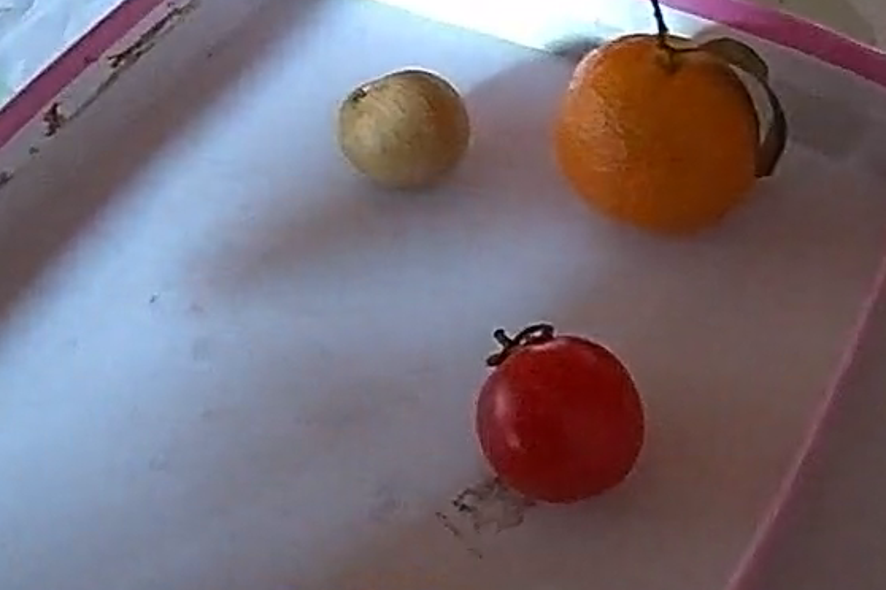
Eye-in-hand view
If this photo were mirrored horizontally, which would appear on the right, the tomato at pixel (556,417) or the pale round fruit at pixel (407,124)?
The pale round fruit.
Which would survive longer if the image were gradually cropped from the right: the pale round fruit at pixel (407,124) or the tomato at pixel (556,417)?
The pale round fruit.
